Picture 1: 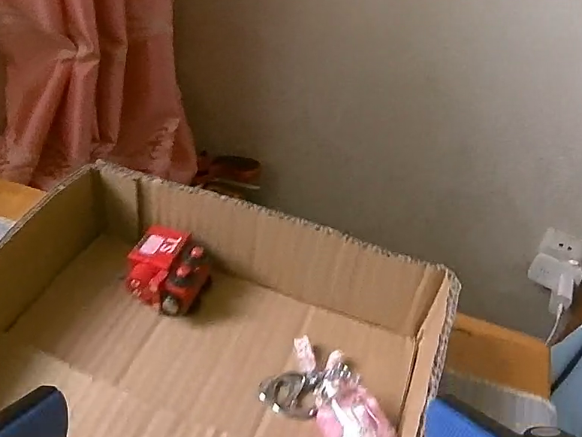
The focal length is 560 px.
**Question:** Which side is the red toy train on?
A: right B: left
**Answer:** B

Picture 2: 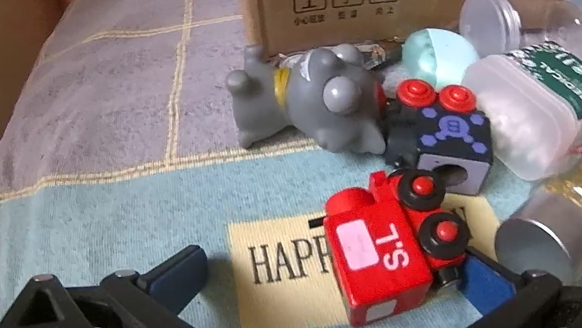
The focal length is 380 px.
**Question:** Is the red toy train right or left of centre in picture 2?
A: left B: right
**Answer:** B

